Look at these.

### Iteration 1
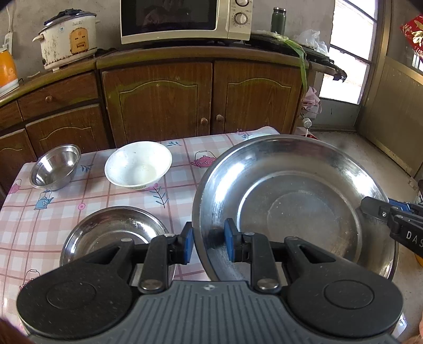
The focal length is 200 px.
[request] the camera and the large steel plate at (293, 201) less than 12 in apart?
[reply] yes

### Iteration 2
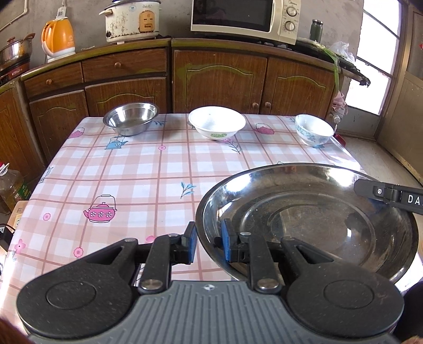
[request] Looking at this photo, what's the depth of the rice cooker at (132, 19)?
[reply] about 23.7 in

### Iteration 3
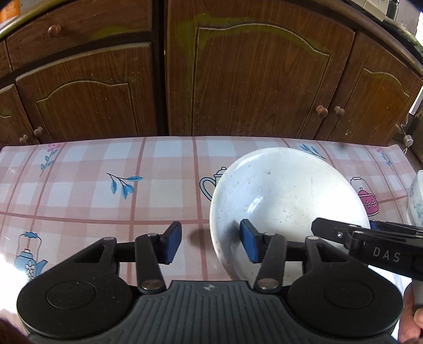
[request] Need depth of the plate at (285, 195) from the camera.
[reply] about 7.6 in
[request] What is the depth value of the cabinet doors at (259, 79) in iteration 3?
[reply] about 13.7 in
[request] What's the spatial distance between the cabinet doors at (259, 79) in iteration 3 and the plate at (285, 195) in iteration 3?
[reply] about 10.5 in

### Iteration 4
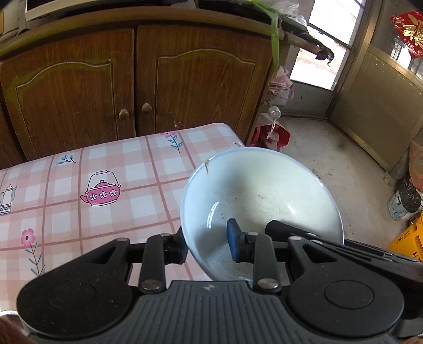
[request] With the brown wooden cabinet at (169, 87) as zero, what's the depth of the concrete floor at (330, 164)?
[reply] about 30.8 in
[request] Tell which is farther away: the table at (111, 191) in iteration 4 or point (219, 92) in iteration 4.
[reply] point (219, 92) in iteration 4
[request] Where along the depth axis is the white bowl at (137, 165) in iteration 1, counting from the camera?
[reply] about 18.6 in
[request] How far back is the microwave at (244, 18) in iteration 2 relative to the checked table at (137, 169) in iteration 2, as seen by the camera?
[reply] about 7.3 in
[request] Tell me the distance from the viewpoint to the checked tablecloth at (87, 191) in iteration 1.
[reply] about 16.5 in
